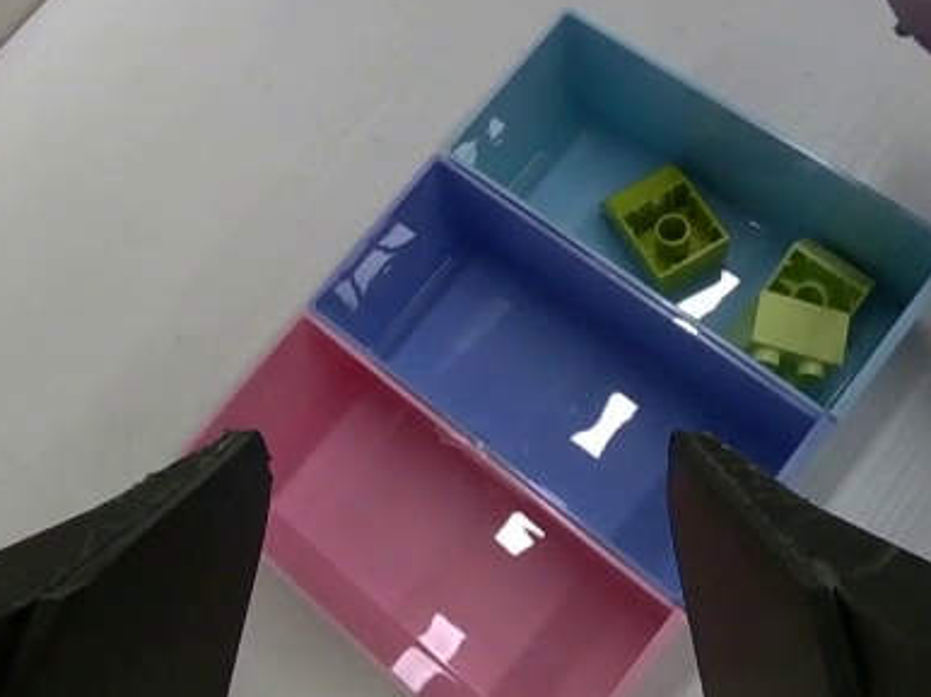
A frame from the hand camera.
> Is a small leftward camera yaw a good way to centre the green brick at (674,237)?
no
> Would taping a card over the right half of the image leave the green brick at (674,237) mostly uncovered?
no
